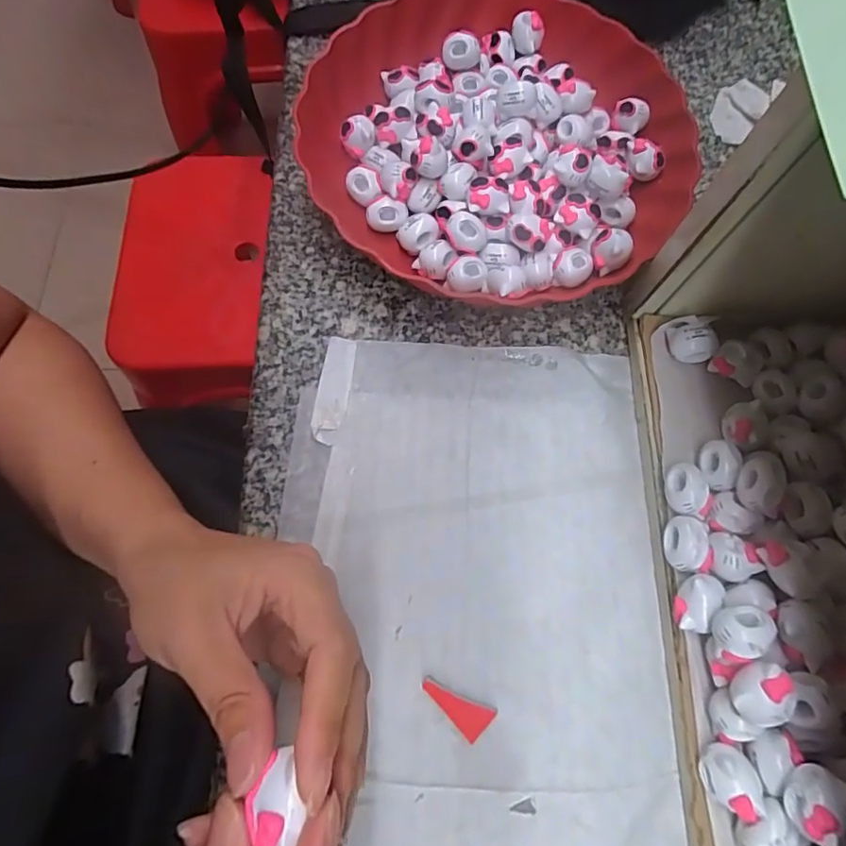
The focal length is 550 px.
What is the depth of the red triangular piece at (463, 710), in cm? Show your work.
Endpoints: (427, 677), (483, 732)
True span ≈ 3.7 cm
Apparent span = √((483 - 427)² + (732 - 677)²) = 78 px
Distance from the camera = focal length × true span / apparent span = 550 × 3.7 / 78 = 26.1 cm
